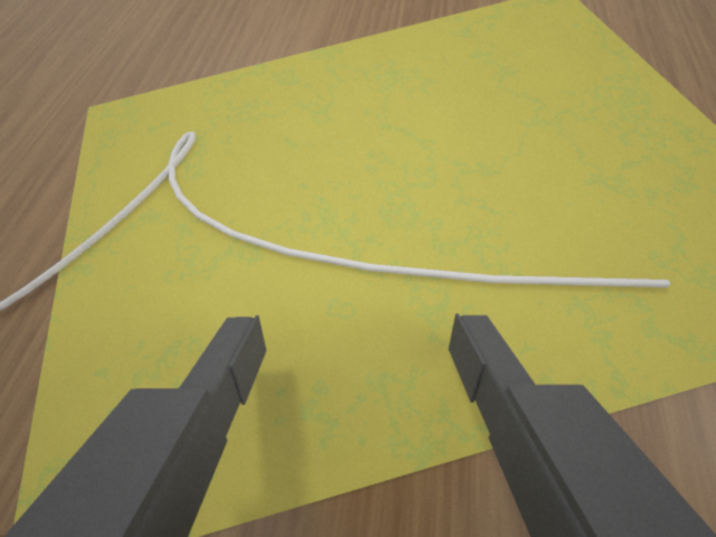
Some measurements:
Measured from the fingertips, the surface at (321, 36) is 260 millimeters away.
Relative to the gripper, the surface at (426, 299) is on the right.
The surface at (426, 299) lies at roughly 140 millimeters from the camera.
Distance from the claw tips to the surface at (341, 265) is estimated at 43 millimeters.
